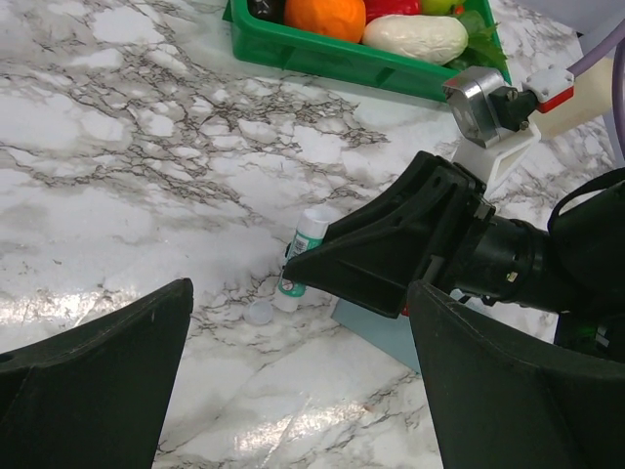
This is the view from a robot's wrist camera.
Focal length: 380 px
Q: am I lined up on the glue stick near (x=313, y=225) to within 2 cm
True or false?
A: false
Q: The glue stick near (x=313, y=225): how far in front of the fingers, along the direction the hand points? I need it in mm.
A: About 83 mm, forward only.
